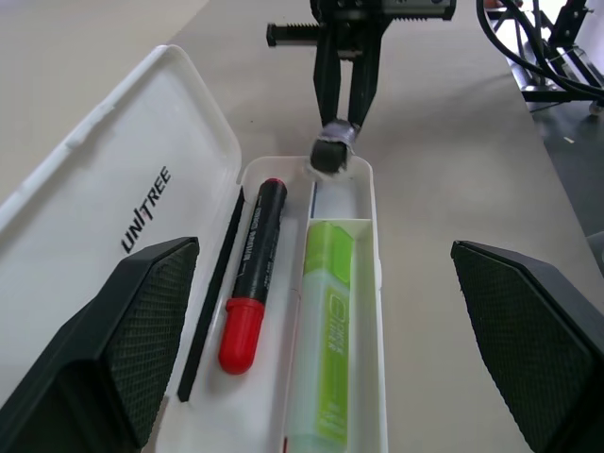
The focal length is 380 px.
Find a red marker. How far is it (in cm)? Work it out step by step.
Pixel: (246, 302)
Edges: (238, 273), (270, 279)
Apparent size = √((270 − 238)² + (279 − 273)²) = 33 px
Physical size ≈ 1.7 cm
Distance = focal length × physical size / apparent size = 380 × 1.7 / 33 = 19.6 cm
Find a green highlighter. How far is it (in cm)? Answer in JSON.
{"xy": [317, 408], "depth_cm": 14.6}
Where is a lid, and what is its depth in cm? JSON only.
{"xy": [142, 176], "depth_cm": 17.2}
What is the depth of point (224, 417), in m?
0.159
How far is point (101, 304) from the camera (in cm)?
6.5
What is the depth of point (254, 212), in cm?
23.0
